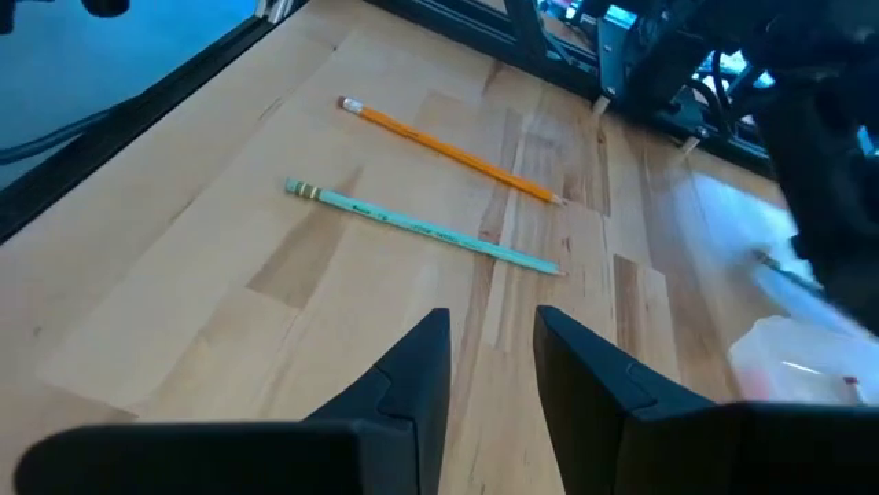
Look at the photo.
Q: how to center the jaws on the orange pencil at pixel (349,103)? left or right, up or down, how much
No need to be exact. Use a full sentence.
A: Lining up the fingers on the orange pencil at pixel (349,103) means moving them 83 mm to the left and 41 mm up.
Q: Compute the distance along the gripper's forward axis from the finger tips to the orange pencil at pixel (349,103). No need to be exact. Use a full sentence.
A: Ignoring sideways offset, the orange pencil at pixel (349,103) is ahead of the fingertips along the gripper's axis by 253 mm.
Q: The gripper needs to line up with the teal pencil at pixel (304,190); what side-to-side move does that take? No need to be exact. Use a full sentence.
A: The left/right displacement of the teal pencil at pixel (304,190) relative to the tool tip is 96 mm to the left.
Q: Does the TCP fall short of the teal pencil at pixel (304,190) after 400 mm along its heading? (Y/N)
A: N
